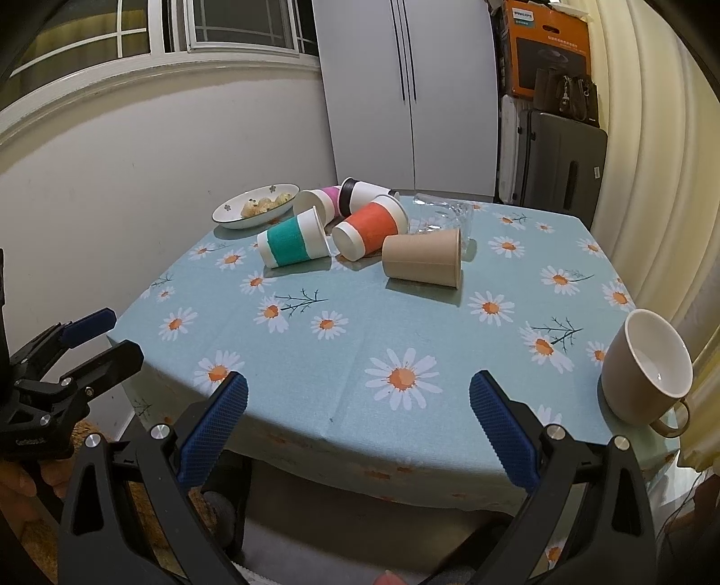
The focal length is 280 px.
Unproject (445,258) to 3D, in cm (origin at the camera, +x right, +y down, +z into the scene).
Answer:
(9.3, -4.2, 27.6)

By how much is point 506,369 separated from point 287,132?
135.5 cm

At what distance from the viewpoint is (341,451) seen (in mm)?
194

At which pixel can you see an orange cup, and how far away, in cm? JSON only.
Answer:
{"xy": [370, 226], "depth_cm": 35.4}

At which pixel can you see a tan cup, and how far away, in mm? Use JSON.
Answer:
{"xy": [422, 263], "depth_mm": 292}

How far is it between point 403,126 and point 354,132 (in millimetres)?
298

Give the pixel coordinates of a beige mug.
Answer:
(644, 374)

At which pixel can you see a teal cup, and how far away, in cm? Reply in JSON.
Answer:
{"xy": [294, 243], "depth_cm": 35.6}

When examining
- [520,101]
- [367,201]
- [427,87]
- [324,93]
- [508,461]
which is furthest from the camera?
[324,93]

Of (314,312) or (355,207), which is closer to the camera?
(314,312)

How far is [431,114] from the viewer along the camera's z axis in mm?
1249

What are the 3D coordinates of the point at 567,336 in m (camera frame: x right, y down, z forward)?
(0.228, 0.040, 0.232)

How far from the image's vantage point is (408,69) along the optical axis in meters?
1.101

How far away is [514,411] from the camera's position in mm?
77

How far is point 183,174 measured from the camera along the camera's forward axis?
0.678 metres

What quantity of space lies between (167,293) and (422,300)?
400 millimetres

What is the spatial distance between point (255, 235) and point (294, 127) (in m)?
1.027

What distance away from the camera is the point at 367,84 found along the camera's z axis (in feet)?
4.009

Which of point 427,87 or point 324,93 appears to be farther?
point 324,93

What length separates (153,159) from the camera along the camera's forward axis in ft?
1.814

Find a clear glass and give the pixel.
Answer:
(445,211)

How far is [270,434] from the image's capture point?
0.773ft
